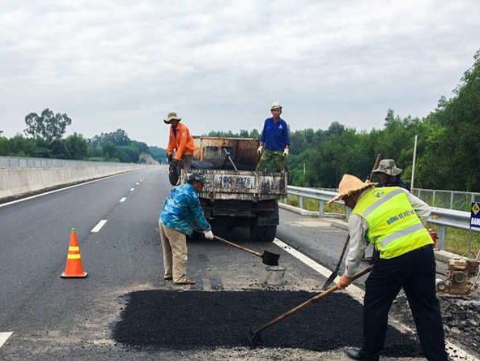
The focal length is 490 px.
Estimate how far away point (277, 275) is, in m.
6.250
